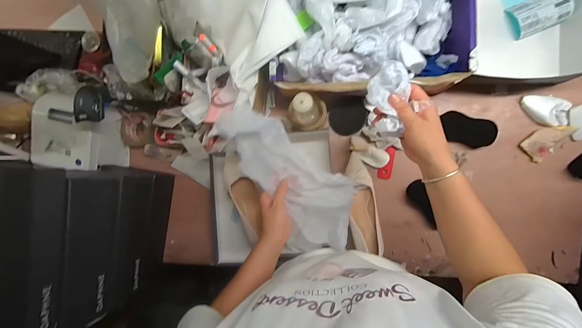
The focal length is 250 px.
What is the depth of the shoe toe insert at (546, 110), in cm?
58.1
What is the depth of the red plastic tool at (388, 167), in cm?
63.7
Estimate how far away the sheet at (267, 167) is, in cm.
52.2
